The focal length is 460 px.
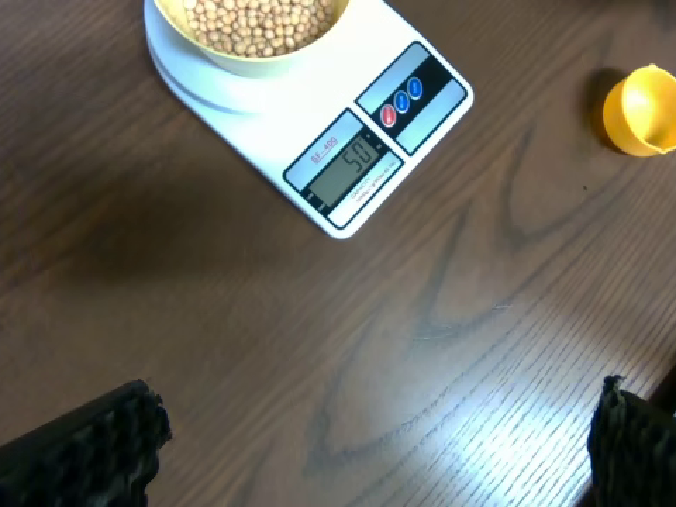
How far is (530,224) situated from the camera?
1.091 ft

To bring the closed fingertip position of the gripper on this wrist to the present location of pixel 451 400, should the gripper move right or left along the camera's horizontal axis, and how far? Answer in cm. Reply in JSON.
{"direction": "right", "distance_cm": 7.2}

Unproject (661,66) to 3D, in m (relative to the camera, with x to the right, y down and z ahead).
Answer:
(0.267, -0.155, 0.351)

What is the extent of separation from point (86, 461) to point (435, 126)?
11.79 inches

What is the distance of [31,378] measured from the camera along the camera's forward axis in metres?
0.314

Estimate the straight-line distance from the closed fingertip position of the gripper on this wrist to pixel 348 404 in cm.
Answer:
23.1

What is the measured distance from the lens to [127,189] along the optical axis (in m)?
0.331

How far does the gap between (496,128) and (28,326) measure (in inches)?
13.96

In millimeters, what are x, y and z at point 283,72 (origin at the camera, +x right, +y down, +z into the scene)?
(-34, -114, 293)

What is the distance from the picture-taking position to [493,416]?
31.5cm

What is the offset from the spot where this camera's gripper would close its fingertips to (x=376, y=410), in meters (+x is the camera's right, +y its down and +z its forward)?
(0.019, 0.075, 0.220)

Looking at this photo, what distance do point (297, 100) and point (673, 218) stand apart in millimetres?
302

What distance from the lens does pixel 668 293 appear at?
1.076 ft

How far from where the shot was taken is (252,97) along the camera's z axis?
12.02 inches

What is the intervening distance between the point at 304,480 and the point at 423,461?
8.1cm

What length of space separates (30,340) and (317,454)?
0.203m

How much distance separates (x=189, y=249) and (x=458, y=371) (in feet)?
0.676

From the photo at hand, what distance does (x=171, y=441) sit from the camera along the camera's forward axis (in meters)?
0.310

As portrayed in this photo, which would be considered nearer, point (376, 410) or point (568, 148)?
point (376, 410)

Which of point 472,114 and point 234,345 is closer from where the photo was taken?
point 234,345

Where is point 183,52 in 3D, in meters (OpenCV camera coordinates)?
(-0.097, -0.128, 0.301)

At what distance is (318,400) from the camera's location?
1.032ft

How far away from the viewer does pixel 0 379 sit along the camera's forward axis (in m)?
0.314

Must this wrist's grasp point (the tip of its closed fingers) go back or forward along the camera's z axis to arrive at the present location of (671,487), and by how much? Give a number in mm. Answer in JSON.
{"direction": "back", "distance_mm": 27}
